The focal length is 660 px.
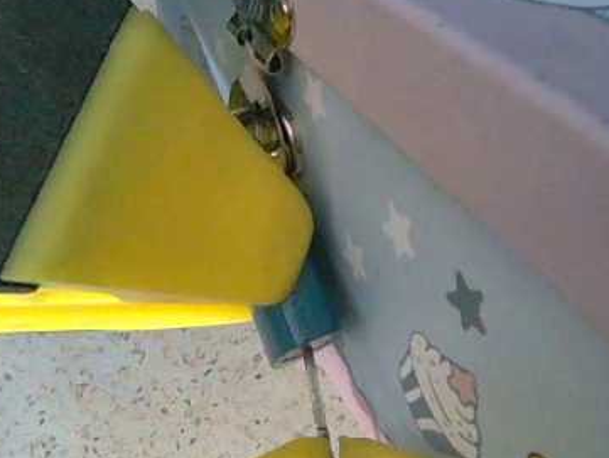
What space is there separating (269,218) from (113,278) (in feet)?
0.078

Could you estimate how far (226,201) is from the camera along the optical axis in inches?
3.41

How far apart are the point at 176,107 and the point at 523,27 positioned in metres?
0.041

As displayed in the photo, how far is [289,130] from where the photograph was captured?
97 millimetres

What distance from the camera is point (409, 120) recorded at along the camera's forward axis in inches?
2.72

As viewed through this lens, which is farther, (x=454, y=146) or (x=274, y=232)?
(x=274, y=232)

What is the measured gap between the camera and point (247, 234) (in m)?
0.089

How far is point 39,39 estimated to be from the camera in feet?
0.248

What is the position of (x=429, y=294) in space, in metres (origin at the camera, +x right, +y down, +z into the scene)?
(0.015, 0.008, 0.078)

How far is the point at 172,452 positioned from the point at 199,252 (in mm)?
144

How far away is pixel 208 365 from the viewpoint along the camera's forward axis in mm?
220

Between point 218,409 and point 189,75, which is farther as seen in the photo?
point 218,409

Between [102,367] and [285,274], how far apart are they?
0.165m

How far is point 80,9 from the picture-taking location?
0.077 meters

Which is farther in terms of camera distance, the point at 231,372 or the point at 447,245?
the point at 231,372

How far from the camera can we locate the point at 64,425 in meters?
0.232

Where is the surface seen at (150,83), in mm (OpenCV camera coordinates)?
(-18, -17, 78)

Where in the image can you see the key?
(319,404)
